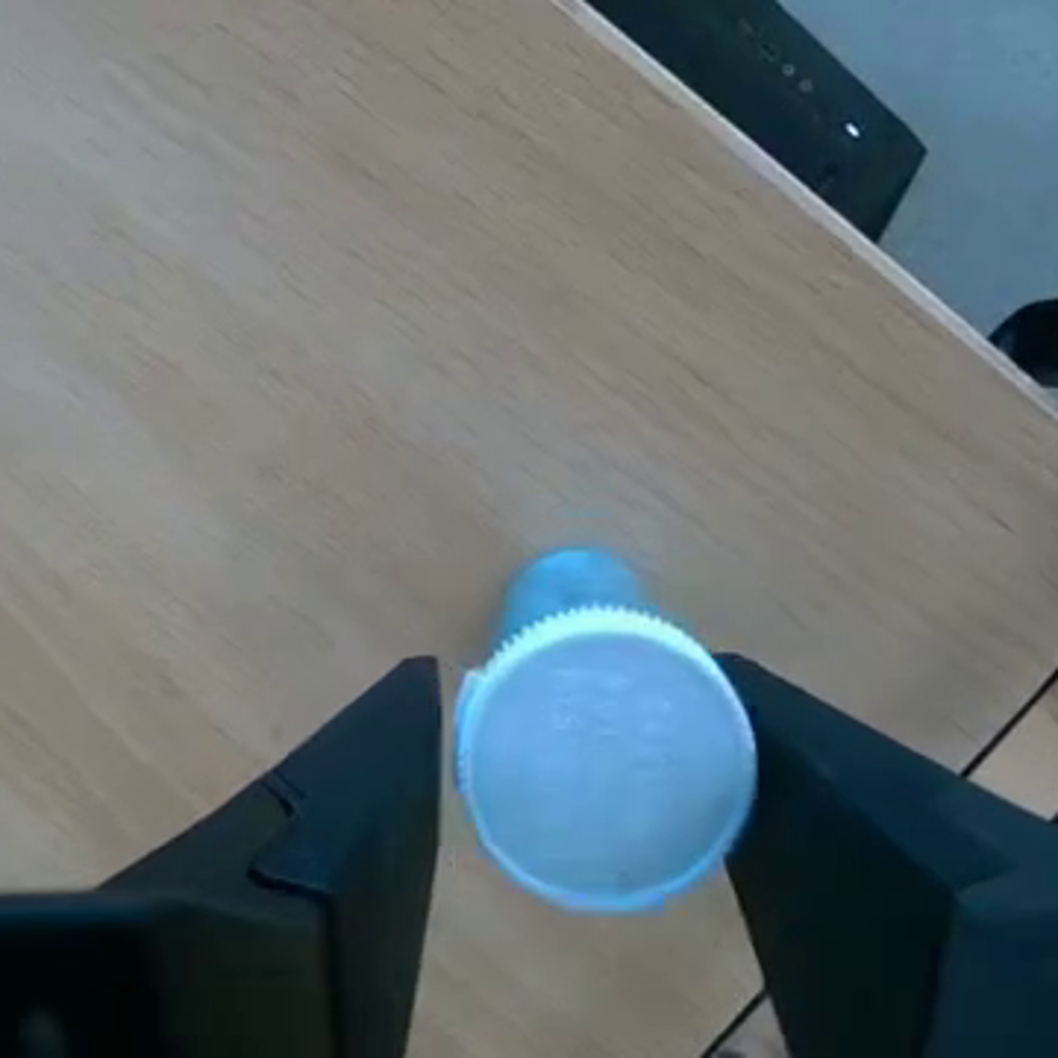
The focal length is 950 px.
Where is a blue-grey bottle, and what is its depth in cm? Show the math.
Position in the image: (601, 747)
Edge pixels: (494, 646), (713, 872)
Span in pixels = √((713 − 494)² + (872 − 646)²) = 315 px
Real span ≈ 2.7 cm
Distance from the camera = focal length × real span / span in pixels = 950 × 2.7 / 315 = 8.1 cm
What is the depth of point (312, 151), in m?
0.142
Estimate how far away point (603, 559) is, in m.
0.141
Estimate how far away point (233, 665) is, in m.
0.152
